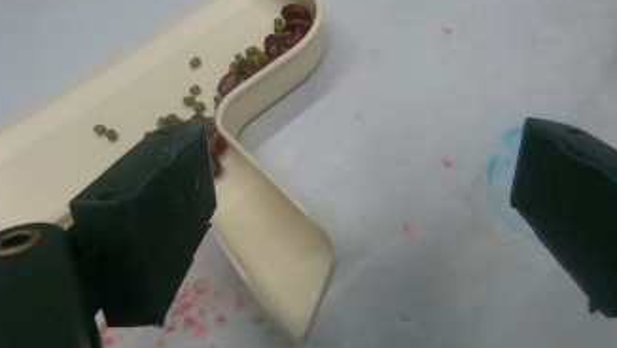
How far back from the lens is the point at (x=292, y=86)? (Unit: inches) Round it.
7 inches
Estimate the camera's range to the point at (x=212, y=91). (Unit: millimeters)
196 millimeters
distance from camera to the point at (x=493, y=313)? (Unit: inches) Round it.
5 inches
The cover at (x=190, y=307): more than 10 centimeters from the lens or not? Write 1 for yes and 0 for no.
1
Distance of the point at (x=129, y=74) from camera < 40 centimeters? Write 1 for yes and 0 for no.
1
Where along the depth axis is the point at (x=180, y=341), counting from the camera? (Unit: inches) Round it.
5 inches
